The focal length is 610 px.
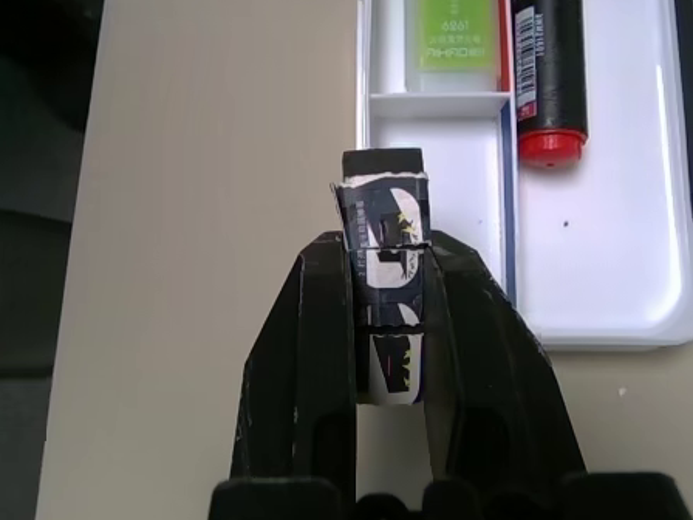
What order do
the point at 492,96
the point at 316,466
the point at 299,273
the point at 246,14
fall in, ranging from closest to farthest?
the point at 316,466 < the point at 299,273 < the point at 492,96 < the point at 246,14

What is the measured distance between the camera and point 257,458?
0.252 ft

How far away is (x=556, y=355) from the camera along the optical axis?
15.9 centimetres

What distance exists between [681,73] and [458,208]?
68 mm

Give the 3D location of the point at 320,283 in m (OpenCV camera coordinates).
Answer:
(-0.004, 0.004, 0.103)

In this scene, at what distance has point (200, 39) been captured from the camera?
17.1cm

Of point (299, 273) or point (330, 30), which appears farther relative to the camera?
point (330, 30)

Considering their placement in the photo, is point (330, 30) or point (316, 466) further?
point (330, 30)

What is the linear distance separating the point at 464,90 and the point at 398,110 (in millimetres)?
18

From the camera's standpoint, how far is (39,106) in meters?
0.896

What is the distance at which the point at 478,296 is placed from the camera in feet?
0.321

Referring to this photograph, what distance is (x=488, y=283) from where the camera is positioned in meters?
0.100

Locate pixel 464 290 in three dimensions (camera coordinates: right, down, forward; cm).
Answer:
(1.9, 0.5, 9.9)

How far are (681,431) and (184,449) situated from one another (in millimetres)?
124

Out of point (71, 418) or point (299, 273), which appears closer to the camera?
point (299, 273)

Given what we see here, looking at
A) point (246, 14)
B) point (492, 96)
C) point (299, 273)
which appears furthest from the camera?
point (246, 14)

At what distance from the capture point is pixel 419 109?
0.520 ft

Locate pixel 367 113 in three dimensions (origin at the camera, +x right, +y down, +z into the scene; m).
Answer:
(0.005, -0.039, 0.160)

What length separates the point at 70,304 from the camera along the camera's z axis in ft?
0.543

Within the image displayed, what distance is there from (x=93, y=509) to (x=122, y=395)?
2.9 cm

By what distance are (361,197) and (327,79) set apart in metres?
0.068

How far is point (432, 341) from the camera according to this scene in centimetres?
10.3
